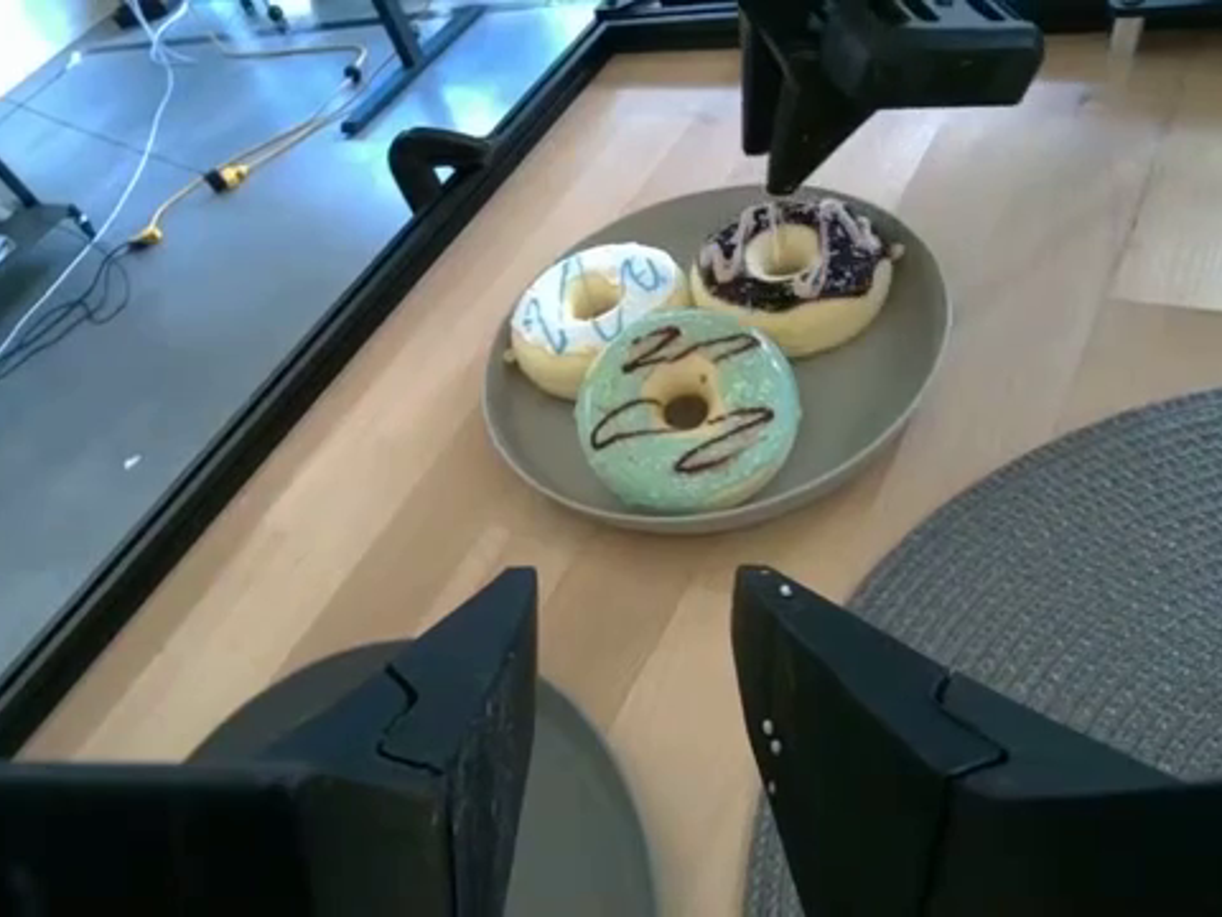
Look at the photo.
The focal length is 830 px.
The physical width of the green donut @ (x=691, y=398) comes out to 8 centimetres.
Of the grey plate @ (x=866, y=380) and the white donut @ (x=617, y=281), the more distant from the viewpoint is the white donut.
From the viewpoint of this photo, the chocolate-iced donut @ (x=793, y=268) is 35 centimetres away.
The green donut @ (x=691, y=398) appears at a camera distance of 32 centimetres.
